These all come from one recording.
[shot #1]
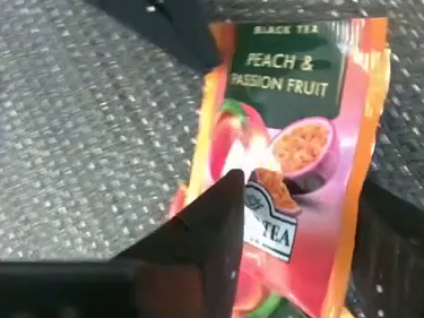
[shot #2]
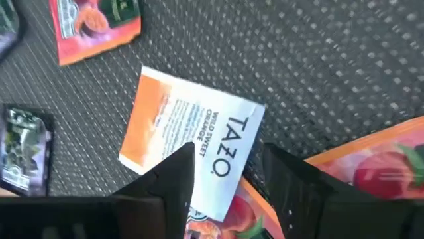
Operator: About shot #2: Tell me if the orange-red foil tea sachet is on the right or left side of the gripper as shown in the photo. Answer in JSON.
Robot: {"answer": "left"}
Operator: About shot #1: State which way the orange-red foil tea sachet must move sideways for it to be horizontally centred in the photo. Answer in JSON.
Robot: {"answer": "left"}
